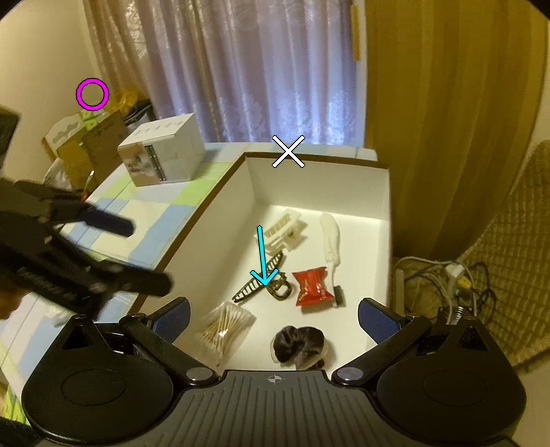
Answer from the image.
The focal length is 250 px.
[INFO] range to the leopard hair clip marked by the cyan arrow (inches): 14.7
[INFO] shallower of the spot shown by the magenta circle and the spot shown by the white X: spot shown by the white X
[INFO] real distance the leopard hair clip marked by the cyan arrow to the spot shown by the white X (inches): 15.5
